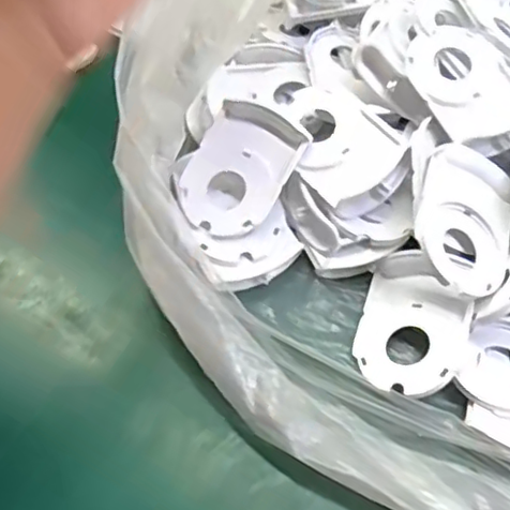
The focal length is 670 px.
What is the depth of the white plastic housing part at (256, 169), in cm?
39.4
